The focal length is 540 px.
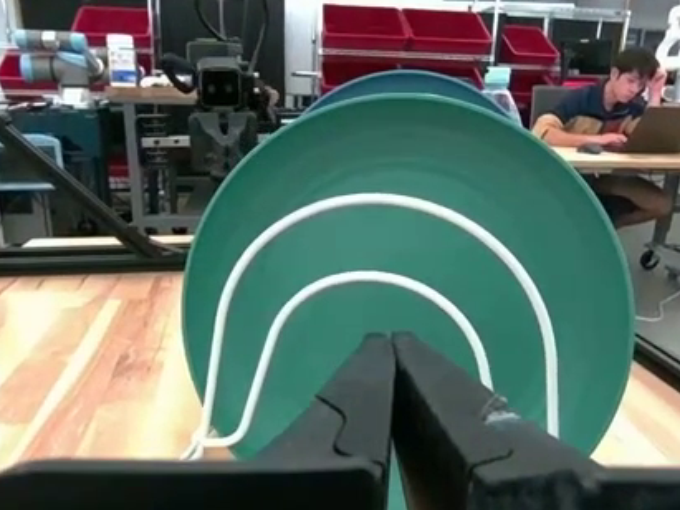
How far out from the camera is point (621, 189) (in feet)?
8.768

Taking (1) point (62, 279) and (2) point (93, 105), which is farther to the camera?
(2) point (93, 105)

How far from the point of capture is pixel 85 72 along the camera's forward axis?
2266 millimetres

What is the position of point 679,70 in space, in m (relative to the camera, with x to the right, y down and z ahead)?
(1.859, -1.011, 2.890)

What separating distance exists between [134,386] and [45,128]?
2197mm

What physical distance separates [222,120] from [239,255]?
0.298 meters

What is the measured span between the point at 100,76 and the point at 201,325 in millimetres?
2402

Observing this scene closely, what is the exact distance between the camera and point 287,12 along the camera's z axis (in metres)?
3.427

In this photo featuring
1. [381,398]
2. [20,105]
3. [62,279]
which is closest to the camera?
[381,398]

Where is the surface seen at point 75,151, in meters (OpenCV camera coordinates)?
(-1.159, -0.452, 2.317)

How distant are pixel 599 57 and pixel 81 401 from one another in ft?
14.615

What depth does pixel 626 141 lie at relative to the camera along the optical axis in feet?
7.735

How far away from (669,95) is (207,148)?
3.188 m

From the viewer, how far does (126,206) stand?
106.95 inches

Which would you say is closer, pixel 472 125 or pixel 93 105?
pixel 472 125

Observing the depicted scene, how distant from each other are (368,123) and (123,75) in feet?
7.706

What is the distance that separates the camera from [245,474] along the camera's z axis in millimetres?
34

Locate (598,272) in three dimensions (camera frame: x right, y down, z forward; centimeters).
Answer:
(12.9, 0.9, 26.5)

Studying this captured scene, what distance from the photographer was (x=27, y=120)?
2.217 m

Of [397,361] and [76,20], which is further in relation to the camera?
[76,20]

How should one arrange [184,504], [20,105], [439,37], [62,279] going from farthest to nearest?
[439,37] > [20,105] > [62,279] > [184,504]

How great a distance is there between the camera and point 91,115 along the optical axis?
2.301 metres

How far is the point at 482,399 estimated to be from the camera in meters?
0.073
